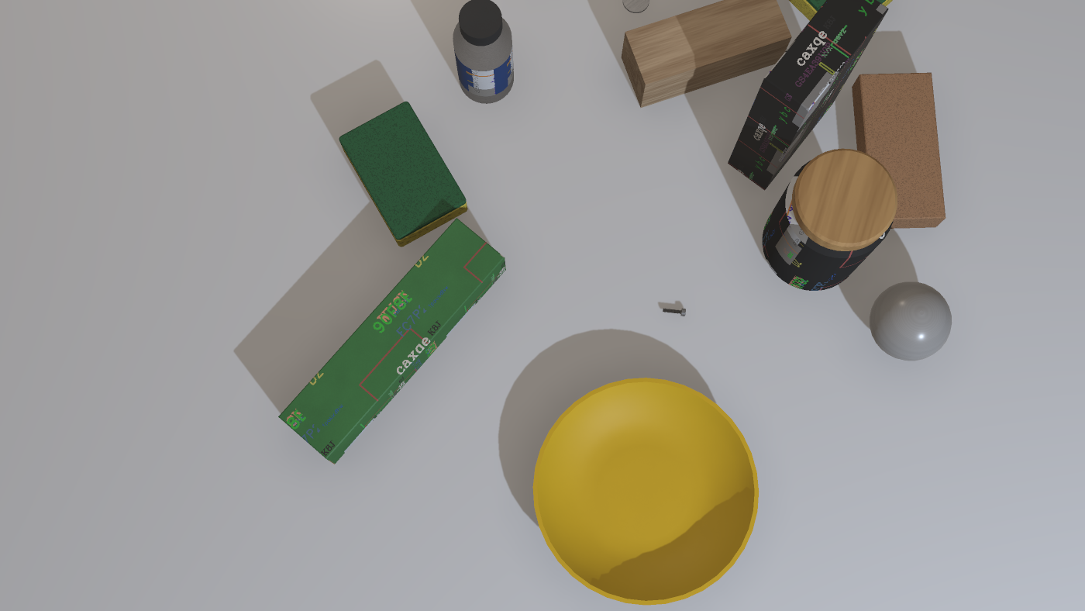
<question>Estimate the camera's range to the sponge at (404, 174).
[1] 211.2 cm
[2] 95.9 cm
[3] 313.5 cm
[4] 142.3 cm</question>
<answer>[2] 95.9 cm</answer>
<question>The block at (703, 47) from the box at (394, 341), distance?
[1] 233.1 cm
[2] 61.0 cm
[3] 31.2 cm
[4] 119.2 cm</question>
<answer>[3] 31.2 cm</answer>
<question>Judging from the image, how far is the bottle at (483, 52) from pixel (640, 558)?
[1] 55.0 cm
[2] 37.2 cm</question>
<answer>[2] 37.2 cm</answer>
